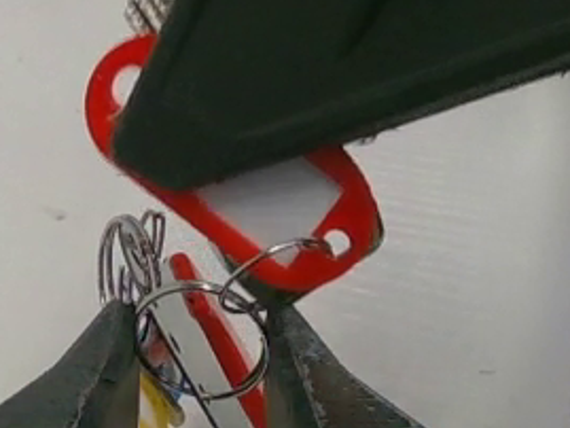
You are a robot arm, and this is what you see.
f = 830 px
Ranking point (278, 340) and point (58, 215) by distance from the camera, which comes out farther? Point (58, 215)
the depth at point (441, 157)? In mm, please. 322 mm
What's the depth to point (363, 102)? In mm, please. 110 mm
how much further is point (458, 159) than point (429, 47) from the cam
In mm, please. 212 mm
